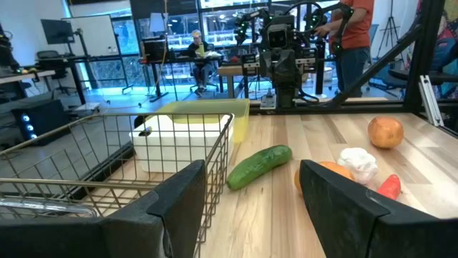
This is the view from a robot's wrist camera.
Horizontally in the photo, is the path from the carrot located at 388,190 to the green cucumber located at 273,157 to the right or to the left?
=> Left
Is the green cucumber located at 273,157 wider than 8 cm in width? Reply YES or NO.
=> NO
